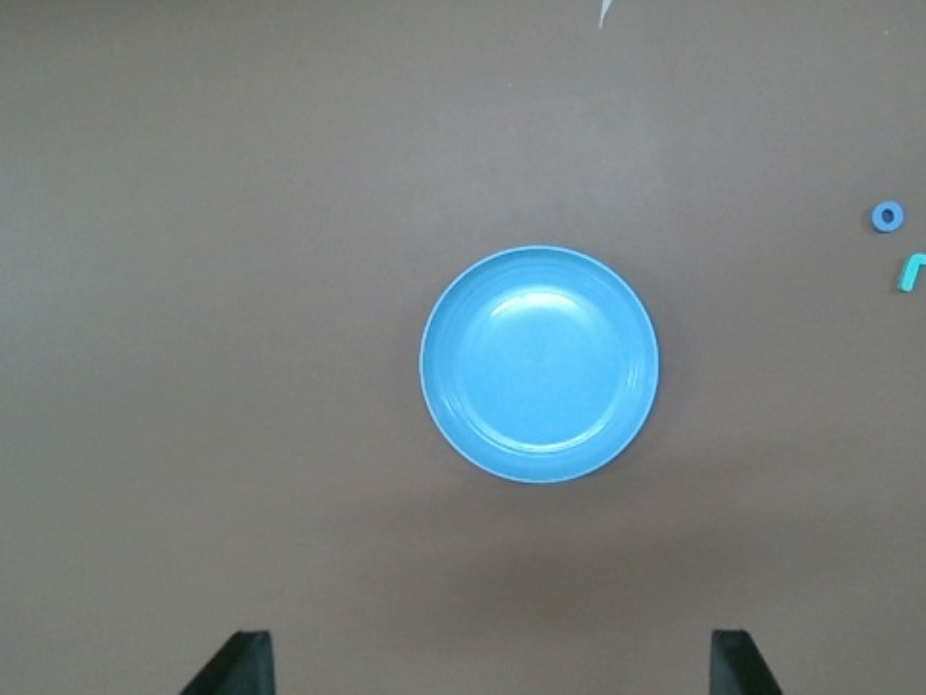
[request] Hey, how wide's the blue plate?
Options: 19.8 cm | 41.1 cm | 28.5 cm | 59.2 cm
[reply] 19.8 cm
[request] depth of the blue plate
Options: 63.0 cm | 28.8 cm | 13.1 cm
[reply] 63.0 cm
